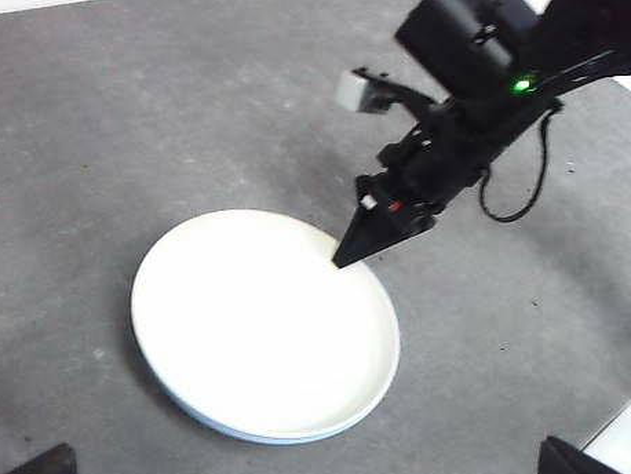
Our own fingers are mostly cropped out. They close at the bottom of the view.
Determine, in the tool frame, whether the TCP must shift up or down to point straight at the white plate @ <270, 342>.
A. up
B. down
B.
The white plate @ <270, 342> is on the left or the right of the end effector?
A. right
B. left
B.
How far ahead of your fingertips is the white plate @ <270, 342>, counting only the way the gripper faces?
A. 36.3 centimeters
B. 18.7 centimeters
A.
